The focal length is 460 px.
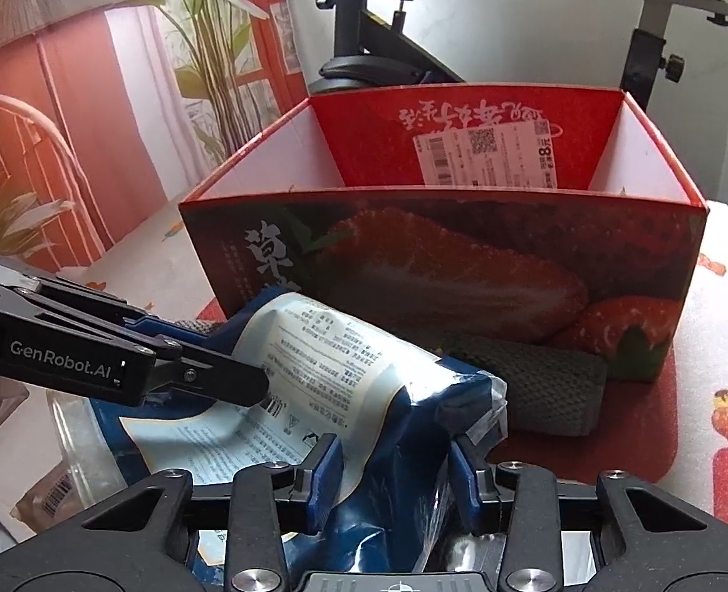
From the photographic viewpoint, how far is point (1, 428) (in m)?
0.342

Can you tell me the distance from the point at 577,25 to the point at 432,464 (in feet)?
3.714

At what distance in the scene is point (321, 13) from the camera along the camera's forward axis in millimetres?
1124

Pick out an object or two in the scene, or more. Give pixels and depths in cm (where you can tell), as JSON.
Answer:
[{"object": "box", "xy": [448, 196], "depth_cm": 22.5}, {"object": "clear bag", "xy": [53, 485]}, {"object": "grey knitted roll", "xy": [542, 390], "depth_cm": 23.1}, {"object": "exercise bike", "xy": [367, 45], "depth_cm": 89.6}]

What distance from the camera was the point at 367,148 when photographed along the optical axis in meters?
0.461

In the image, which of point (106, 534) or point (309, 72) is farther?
point (309, 72)

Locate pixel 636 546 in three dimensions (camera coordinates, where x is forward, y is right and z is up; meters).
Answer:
(0.055, 0.042, -0.038)

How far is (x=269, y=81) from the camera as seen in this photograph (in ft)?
2.576

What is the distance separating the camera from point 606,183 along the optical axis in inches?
14.08

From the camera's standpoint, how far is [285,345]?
0.172m

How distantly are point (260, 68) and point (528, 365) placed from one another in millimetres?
738

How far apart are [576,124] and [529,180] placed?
2.91 inches

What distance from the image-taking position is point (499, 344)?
26.7cm

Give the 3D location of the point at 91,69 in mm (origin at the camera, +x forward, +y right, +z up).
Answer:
(485, -358, 302)

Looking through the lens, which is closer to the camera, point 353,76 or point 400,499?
point 400,499

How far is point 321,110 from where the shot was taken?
17.70 inches

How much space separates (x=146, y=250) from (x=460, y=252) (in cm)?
44.2

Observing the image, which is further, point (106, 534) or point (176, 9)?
point (176, 9)
